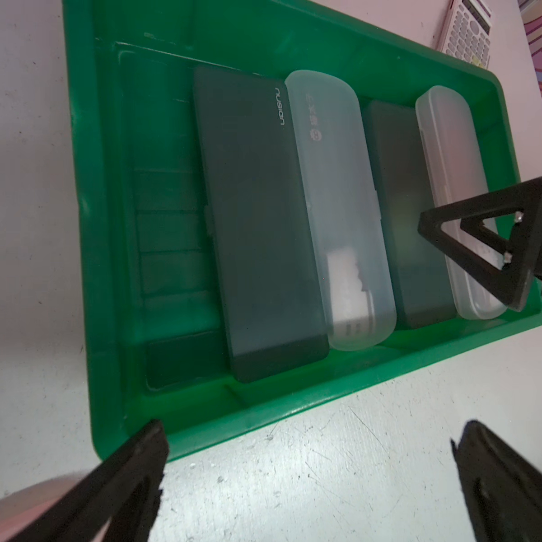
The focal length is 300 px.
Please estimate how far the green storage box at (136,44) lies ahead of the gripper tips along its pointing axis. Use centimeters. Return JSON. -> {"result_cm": 18.4}
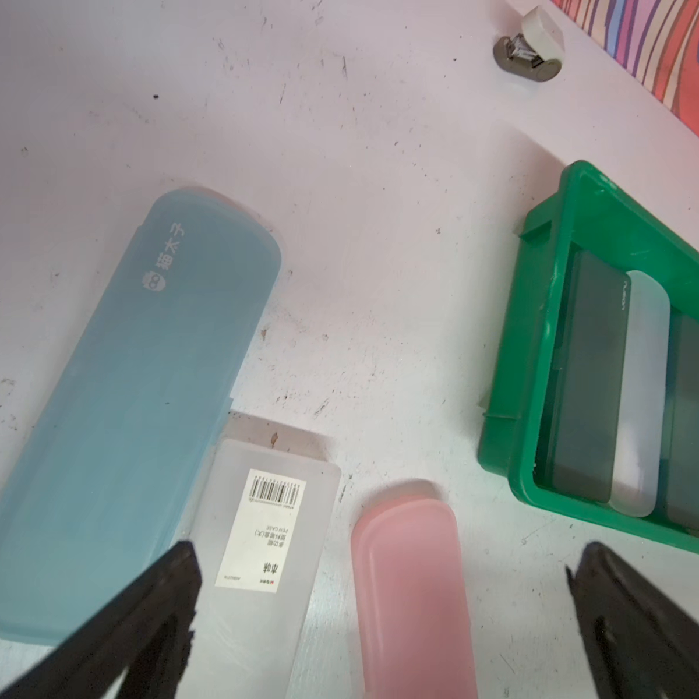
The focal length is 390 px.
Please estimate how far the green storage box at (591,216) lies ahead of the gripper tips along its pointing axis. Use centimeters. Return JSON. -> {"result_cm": 29.3}
